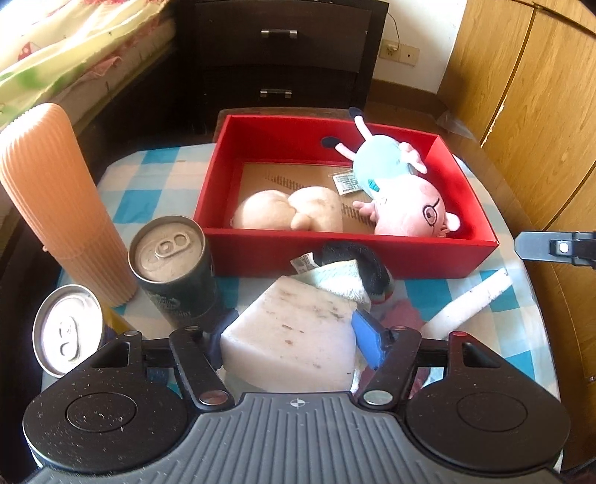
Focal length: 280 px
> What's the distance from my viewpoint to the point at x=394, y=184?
25.6cm
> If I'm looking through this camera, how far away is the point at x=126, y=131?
40.7cm
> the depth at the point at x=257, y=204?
23.2cm
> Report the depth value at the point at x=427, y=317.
24.6cm
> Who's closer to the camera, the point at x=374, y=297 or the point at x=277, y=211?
The point at x=374, y=297
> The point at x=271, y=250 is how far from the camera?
22.0cm
